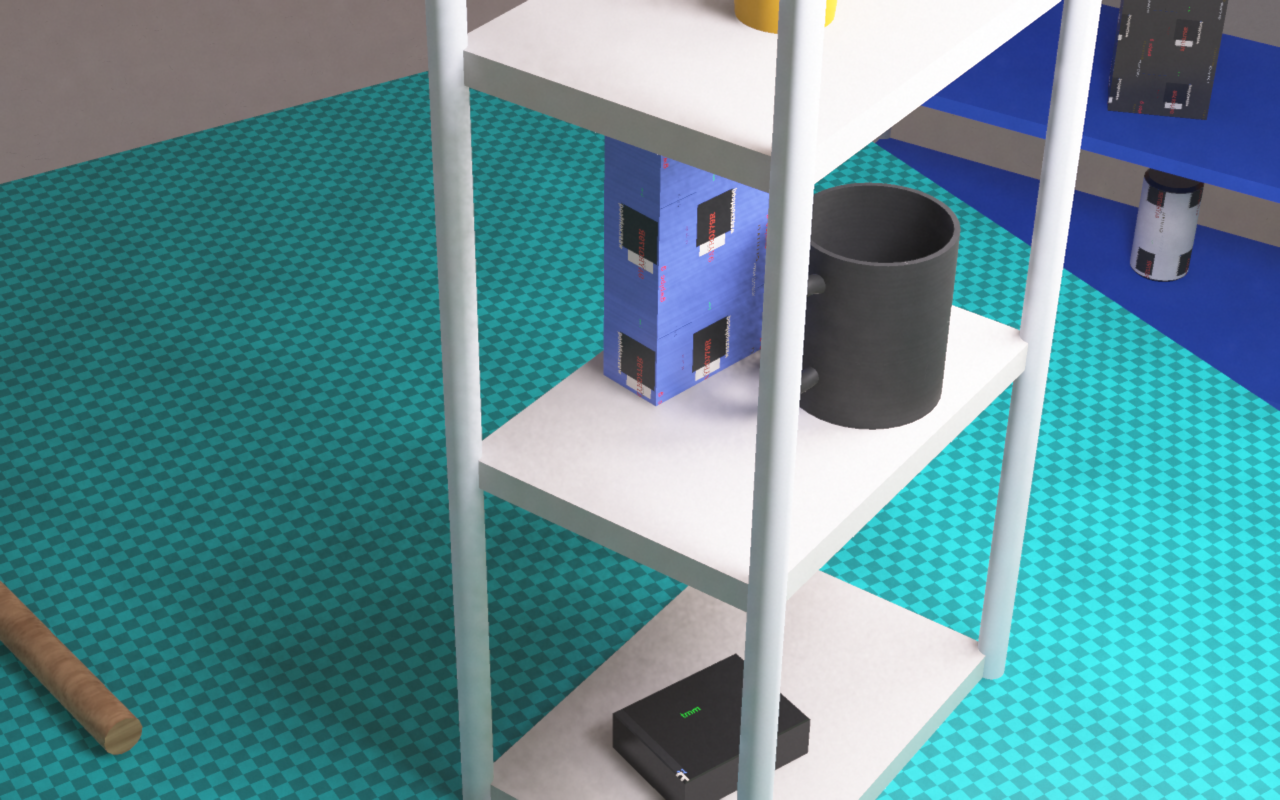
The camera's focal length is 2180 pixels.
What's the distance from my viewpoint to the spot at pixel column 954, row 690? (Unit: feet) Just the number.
4.3
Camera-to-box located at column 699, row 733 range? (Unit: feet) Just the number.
4.0
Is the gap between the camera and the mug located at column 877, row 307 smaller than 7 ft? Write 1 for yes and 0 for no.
1
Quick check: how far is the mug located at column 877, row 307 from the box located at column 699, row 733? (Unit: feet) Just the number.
0.9
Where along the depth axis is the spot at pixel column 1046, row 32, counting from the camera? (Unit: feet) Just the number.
8.0
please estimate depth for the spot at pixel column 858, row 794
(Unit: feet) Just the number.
4.0
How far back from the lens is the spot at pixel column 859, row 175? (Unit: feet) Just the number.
6.1
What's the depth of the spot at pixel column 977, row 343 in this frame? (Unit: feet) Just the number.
3.9
